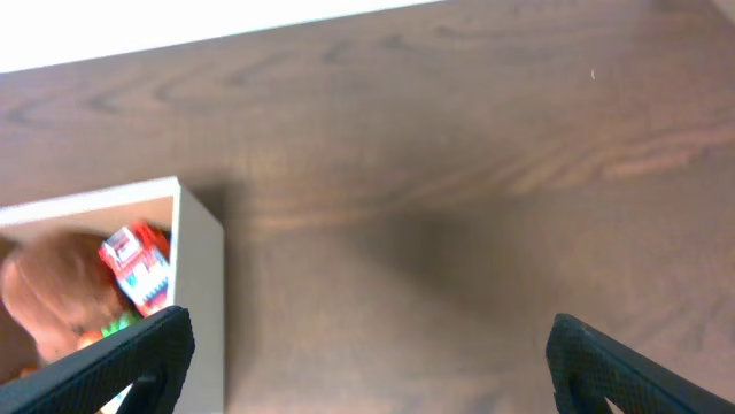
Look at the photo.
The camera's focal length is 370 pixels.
[request] sideways offset the brown plush at [64, 299] vs gripper
[centimetres] Number only. Positive means right.
[reply] -24.6
[request] Along the gripper's pointing direction, how far is the fingertip plane from the brown plush at [64, 299]? [centimetres] Number only.
[reply] 16.9
